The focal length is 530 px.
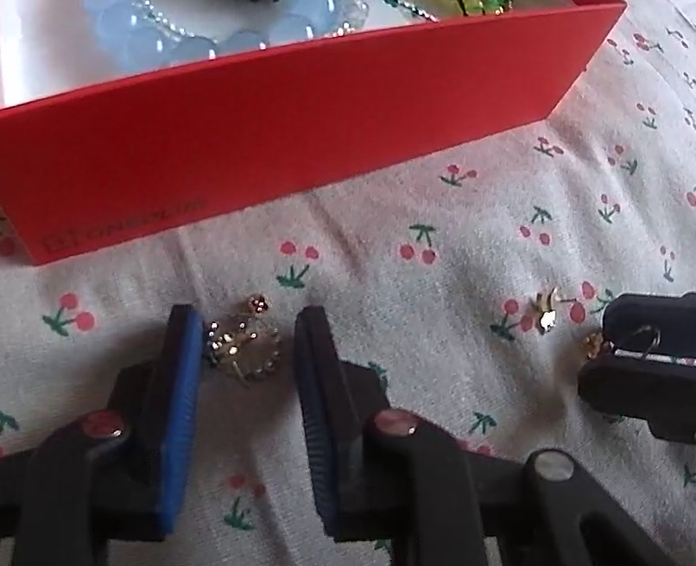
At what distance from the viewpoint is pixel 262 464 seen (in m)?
0.11

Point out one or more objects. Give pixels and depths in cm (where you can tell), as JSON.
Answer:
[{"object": "open red box", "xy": [268, 130], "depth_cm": 10.6}, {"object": "blue bead bracelet", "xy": [129, 28]}, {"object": "small gold trinket", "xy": [243, 350], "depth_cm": 11.9}]

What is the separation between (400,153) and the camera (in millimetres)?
146

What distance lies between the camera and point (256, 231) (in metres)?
0.13

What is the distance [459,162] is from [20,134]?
4.80 inches

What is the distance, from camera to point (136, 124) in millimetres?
86

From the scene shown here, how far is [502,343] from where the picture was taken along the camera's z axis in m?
0.14

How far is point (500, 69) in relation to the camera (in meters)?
0.13

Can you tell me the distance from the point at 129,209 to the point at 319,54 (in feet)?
0.18

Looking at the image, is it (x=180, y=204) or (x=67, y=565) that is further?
(x=180, y=204)

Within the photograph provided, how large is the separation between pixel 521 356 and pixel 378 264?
0.152ft

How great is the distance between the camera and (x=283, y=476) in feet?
0.36

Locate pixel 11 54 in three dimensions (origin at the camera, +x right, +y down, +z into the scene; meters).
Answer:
(-0.072, -0.048, 0.090)

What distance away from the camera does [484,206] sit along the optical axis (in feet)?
0.50

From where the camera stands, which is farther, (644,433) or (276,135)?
(644,433)

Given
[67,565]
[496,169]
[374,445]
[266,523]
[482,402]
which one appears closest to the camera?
[67,565]

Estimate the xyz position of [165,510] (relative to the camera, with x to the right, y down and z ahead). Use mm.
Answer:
(-24, 33, 68)

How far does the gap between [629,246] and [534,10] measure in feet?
0.28
